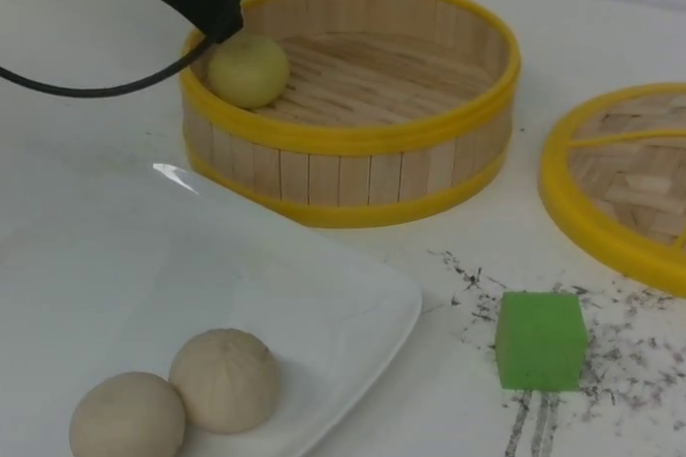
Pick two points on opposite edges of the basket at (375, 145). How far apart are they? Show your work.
True size ~ 20.2 cm
Opposite edges: (184, 104), (511, 104)
Size in pixels = 511 - 184 = 327 px
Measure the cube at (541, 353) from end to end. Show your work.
True size ~ 4.7 cm
Opposite edges: (540, 390), (543, 293)
Size in pixels = sqrt((543 - 540)**2 + (390 - 293)**2) = 97 px
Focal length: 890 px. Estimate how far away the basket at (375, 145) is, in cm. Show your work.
Distance = focal length * true size / size in pixels = 890 * 20.2 / 327 = 55.0 cm
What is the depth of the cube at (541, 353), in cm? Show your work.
Distance = focal length * true size / size in pixels = 890 * 4.7 / 97 = 43.1 cm
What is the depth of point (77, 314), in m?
0.497
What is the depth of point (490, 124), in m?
0.542
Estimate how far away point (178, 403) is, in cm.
39.9
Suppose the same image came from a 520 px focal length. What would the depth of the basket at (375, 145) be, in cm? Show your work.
Distance = focal length * true size / size in pixels = 520 * 20.2 / 327 = 32.1 cm
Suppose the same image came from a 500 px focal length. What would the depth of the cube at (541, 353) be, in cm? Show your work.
Distance = focal length * true size / size in pixels = 500 * 4.7 / 97 = 24.2 cm
